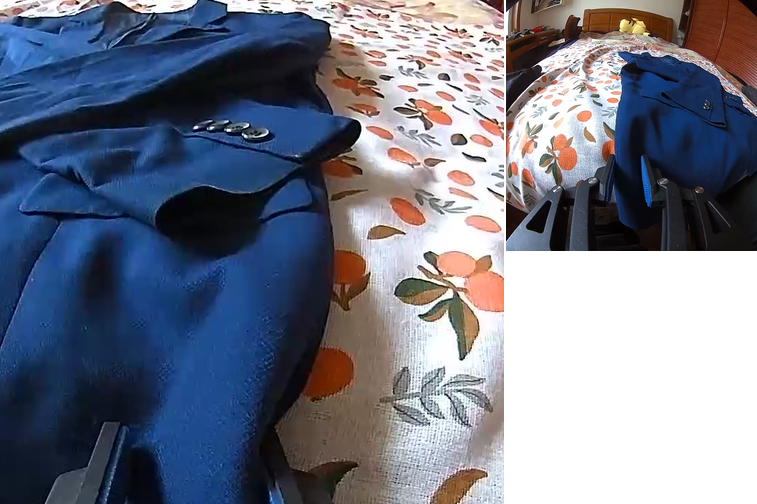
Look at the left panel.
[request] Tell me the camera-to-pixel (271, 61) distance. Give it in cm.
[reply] 31.1
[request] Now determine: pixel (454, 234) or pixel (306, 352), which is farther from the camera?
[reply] pixel (454, 234)
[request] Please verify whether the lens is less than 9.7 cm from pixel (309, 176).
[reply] No.
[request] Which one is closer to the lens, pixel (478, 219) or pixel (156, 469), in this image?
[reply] pixel (156, 469)
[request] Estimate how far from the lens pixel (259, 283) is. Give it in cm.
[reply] 14.5
